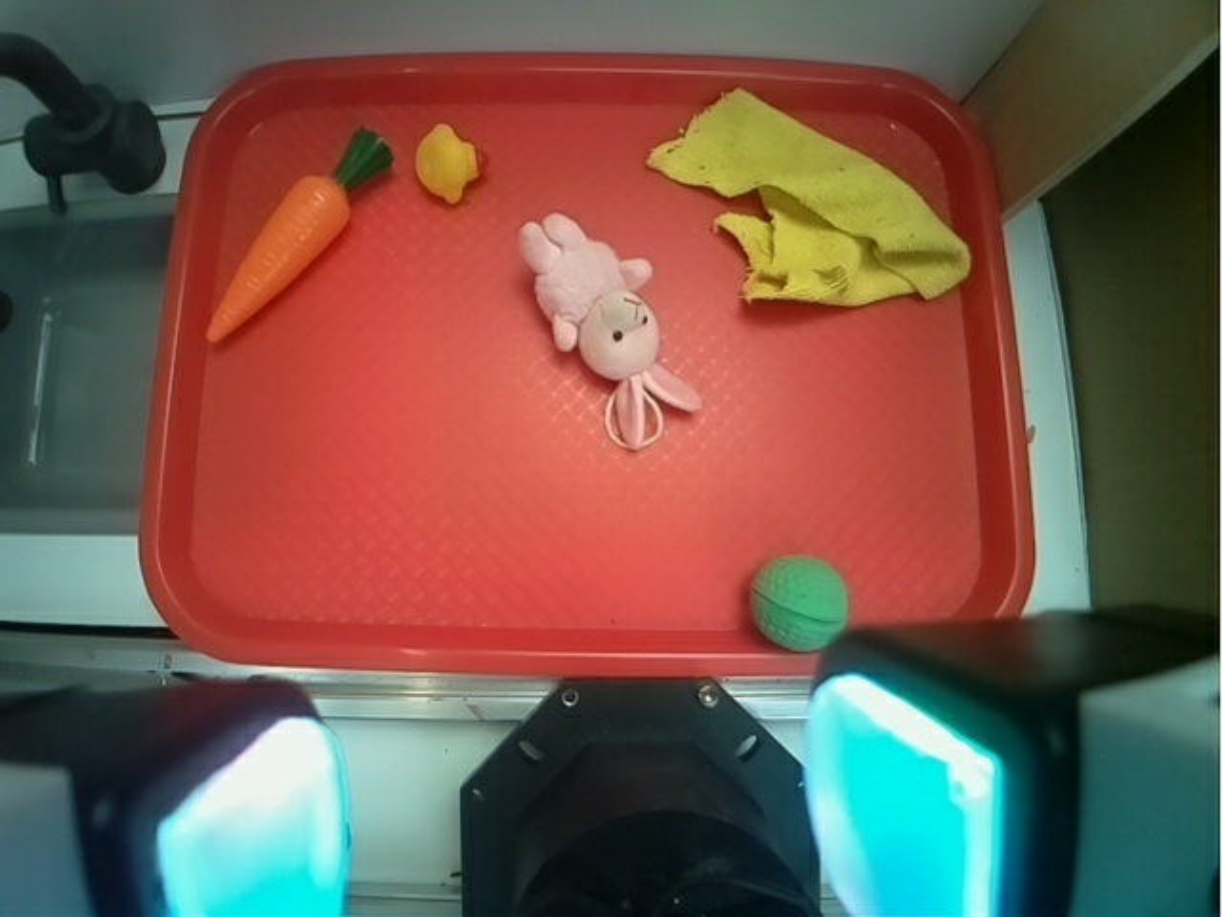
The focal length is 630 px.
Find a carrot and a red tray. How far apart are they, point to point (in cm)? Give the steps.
Carrot: pixel (285, 251), depth ≈ 29.2 cm
Red tray: pixel (571, 574), depth ≈ 29.2 cm
Offset across the image ≈ 20.3 cm
Depth offset = 29.2 − 29.2 = 0.0 cm
Total distance = √(offset across the image² + depth offset²) = √(20.3² + 0.0²) = 20.3 cm
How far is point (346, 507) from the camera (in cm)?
29.4
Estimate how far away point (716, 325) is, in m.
0.31
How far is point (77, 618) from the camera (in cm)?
29.3
